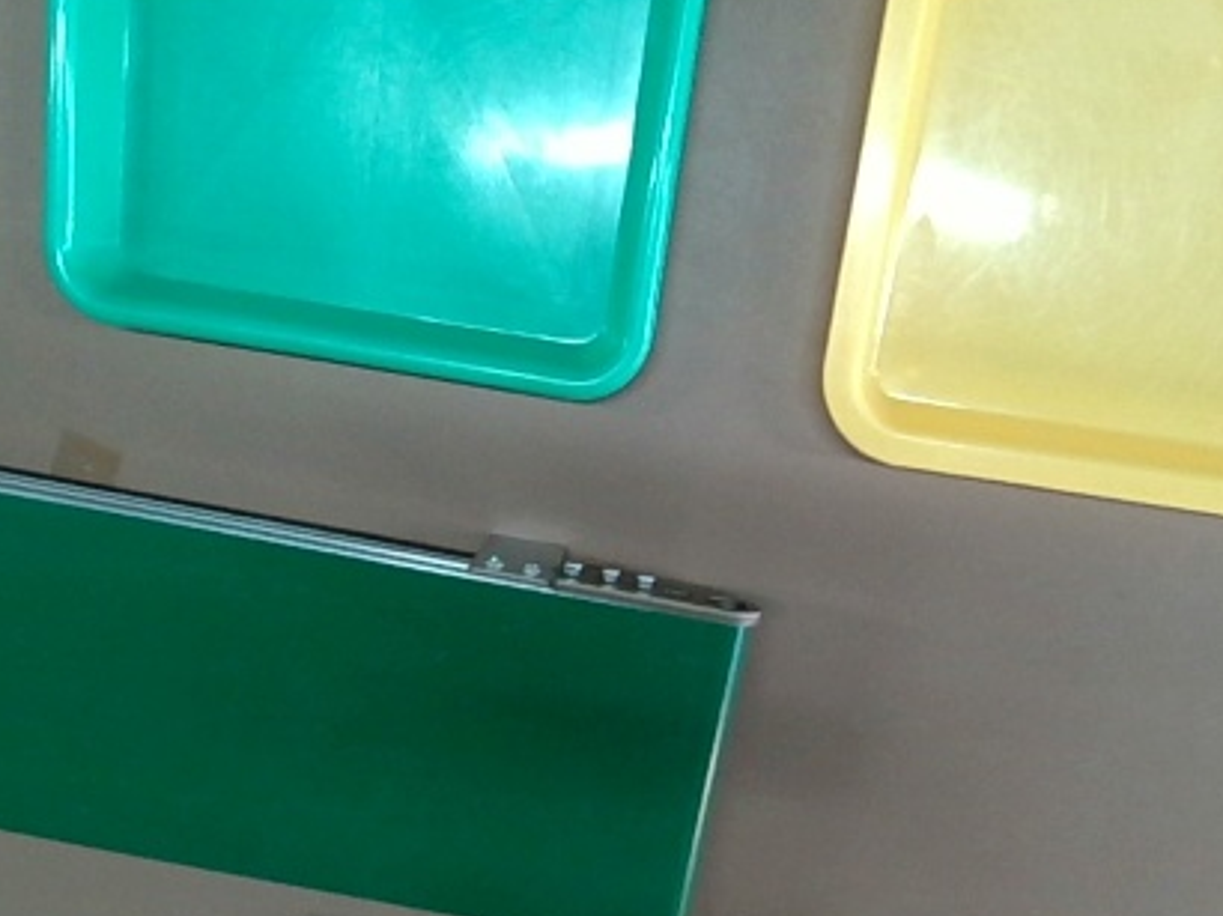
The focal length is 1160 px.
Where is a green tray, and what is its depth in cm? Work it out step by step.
Location: (359, 132)
Edges: (52, 145), (679, 154)
Span in the image = √((679 - 52)² + (154 - 145)²) = 627 px
True span ≈ 25.3 cm
Distance from the camera = focal length × true span / span in the image = 1160 × 25.3 / 627 = 46.8 cm
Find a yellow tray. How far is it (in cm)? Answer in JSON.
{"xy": [1212, 204], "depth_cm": 45.9}
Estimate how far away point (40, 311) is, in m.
0.504
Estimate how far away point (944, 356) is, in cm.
48.3
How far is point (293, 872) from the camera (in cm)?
49.3
